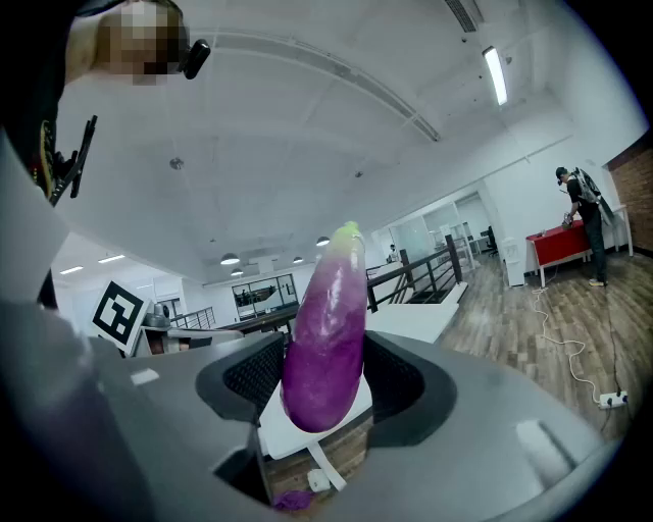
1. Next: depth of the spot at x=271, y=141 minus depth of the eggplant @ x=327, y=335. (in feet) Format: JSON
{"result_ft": 7}
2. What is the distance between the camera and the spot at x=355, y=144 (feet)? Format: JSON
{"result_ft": 9}
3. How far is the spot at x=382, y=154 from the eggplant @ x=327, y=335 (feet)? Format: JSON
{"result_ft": 14}
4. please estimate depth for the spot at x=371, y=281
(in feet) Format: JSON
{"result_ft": 5}
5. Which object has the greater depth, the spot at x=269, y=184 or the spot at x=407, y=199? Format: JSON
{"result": "spot at x=407, y=199"}
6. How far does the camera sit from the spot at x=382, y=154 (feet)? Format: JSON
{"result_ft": 10}
